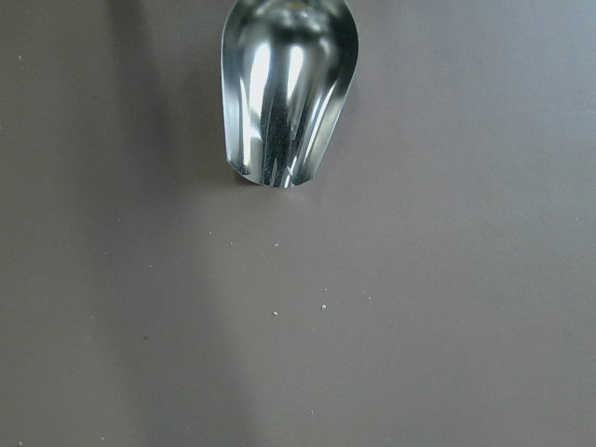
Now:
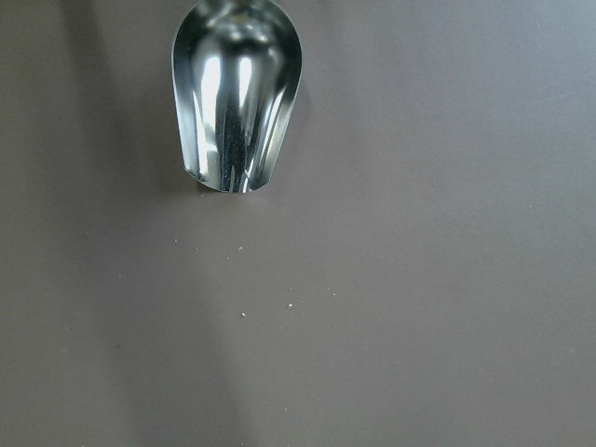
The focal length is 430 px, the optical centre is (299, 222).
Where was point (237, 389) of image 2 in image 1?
[263, 389]
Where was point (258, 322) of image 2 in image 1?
[289, 322]
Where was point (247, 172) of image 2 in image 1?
[289, 168]
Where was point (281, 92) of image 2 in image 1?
[332, 86]
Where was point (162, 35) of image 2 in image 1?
[208, 17]
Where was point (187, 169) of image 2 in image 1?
[229, 159]
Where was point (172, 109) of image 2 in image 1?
[217, 95]
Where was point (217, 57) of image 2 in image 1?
[267, 44]
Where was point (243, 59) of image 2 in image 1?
[294, 48]
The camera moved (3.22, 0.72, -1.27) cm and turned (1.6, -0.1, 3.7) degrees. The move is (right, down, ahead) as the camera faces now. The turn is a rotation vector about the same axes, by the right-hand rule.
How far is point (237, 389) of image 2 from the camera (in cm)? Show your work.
In image 1: (263, 389)
Lens distortion: small
Without the rotation = (263, 389) rotated by (-1.6, 0.1, -3.7) degrees = (275, 405)
Shift in x = 275 - 237 = 38 px
Pixels from centre = 275 - 299 = -24 px
Depth = (focal length × move right - pixels from centre × move ahead) / shift = (430 × 3.22 - (-24) × (-1.27)) / 38 = (1384.6 - 30.48) / 38 = 1354.12 / 38 = 35.6 cm
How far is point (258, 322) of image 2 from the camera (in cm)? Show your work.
In image 1: (289, 322)
Lens distortion: small
Without the rotation = (289, 322) rotated by (-1.6, 0.1, -3.7) degrees = (297, 335)
Shift in x = 297 - 258 = 39 px
Pixels from centre = 297 - 299 = -2 px
Depth = (focal length × move right - pixels from centre × move ahead) / shift = (430 × 3.22 - (-2) × (-1.27)) / 39 = (1384.6 - 2.54) / 39 = 1382.06 / 39 = 35.4 cm
